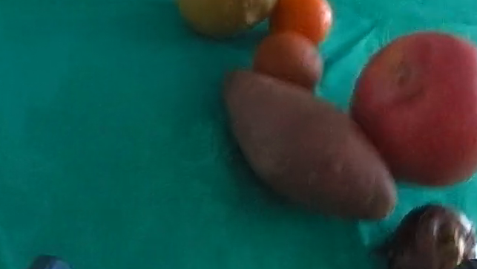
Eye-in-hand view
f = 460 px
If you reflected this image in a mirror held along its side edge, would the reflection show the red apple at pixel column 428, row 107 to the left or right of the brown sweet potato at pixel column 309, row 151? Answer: Left.
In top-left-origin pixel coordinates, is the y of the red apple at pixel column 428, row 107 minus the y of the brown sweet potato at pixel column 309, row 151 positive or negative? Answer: Negative.
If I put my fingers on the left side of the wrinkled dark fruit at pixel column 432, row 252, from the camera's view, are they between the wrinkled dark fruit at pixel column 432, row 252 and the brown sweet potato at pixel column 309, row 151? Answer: Yes.
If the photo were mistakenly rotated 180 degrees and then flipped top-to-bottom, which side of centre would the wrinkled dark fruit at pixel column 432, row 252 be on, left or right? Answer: Left.
